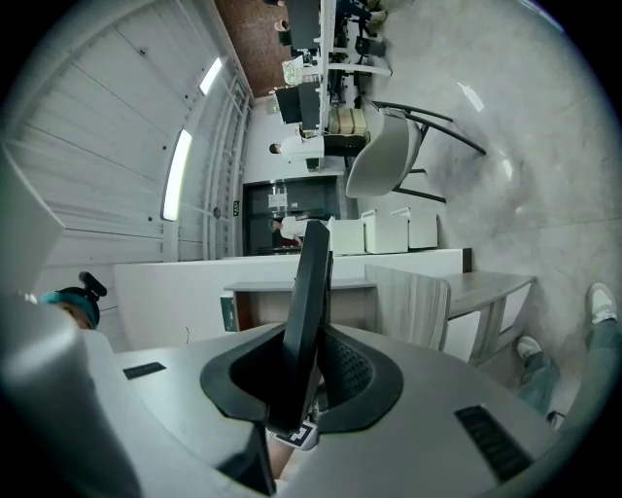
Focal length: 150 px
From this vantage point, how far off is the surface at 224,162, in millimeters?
2567 millimeters.

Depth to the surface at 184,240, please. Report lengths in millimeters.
1807 millimeters.

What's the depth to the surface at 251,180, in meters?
3.076 meters.

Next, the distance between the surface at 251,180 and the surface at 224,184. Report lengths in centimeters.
64.8 centimeters.

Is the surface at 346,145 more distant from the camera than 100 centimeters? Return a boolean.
True

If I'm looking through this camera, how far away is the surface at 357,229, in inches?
42.7 inches.

